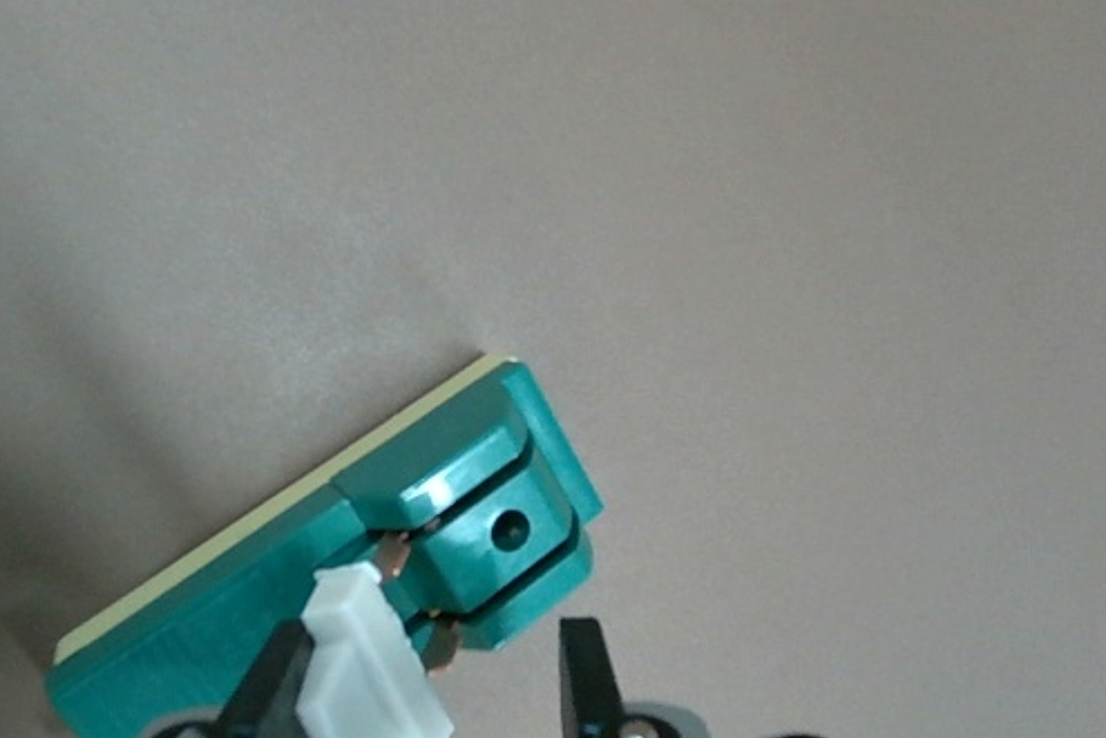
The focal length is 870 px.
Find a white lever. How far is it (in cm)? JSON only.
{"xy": [378, 685], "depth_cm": 14.7}
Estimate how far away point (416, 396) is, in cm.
21.7
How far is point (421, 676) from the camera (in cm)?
15.4
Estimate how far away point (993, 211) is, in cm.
28.9
